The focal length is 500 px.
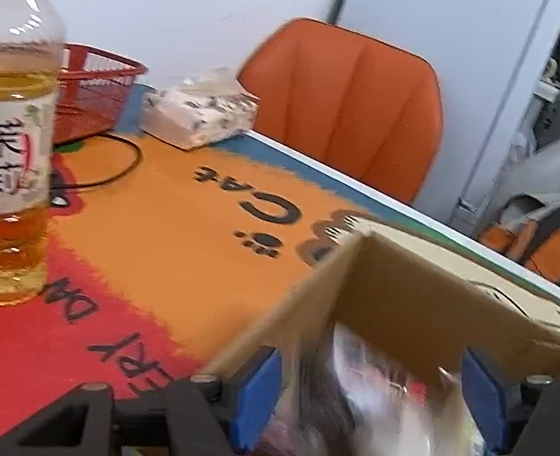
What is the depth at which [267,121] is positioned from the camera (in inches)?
43.43

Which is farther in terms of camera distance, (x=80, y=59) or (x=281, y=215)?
(x=80, y=59)

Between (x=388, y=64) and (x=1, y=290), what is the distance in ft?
3.310

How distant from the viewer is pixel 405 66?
1.092m

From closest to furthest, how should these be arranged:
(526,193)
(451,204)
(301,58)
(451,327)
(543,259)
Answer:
(451,327)
(543,259)
(526,193)
(301,58)
(451,204)

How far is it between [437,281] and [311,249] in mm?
206

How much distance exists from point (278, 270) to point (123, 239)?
13.5 centimetres

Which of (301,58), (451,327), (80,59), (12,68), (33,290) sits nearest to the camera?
(12,68)

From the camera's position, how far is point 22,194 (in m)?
0.270

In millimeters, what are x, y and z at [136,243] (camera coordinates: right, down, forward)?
(-121, 13, 406)

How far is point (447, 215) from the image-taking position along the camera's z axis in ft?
3.959

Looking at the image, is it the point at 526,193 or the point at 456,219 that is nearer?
the point at 526,193

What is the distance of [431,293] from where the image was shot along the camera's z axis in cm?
28.4

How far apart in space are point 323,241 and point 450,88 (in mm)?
792

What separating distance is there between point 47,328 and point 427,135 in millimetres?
932

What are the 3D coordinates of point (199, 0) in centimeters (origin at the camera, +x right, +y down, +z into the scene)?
(-16.5, -42.0, 85.9)

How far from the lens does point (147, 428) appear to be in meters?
0.093

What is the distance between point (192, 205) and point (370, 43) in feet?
2.688

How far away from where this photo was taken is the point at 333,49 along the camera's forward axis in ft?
3.657

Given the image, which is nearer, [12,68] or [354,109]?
[12,68]

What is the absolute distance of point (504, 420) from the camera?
0.304 ft

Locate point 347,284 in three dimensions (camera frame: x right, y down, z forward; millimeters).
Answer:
(42, 35, 308)

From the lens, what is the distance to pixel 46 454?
6.8 centimetres
